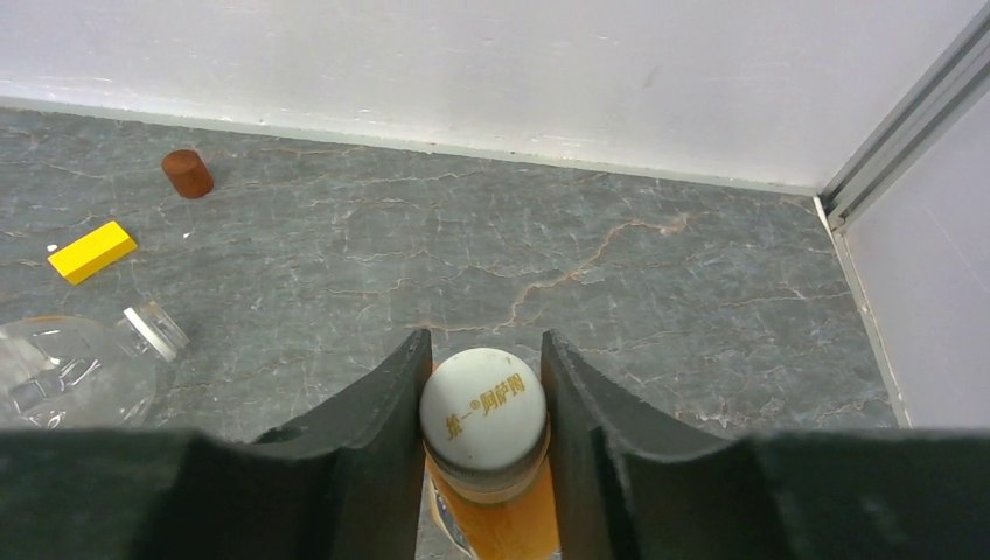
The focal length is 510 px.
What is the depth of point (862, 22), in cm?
36.4
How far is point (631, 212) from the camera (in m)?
0.44
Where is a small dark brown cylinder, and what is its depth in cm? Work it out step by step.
Location: (183, 166)
Edge pixels: (172, 184), (203, 164)
Apparent size = sqrt((203 - 172)^2 + (184 - 164)^2) = 37 px
Real size: about 3.0 cm
Distance from the camera = focal length * real size / apparent size = 510 * 3.0 / 37 = 41.4 cm
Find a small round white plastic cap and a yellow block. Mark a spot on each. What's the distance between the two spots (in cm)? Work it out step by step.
Small round white plastic cap: pixel (482, 403), depth: about 11.3 cm
Yellow block: pixel (104, 244), depth: about 37.6 cm
Offset in the image plane: about 29.5 cm
Depth offset = 37.6 - 11.3 = 26.3 cm
Straight-line distance = sqrt(offset in the image plane^2 + depth offset^2) = sqrt(29.5^2 + 26.3^2) = 39.5 cm
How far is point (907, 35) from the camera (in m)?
0.37
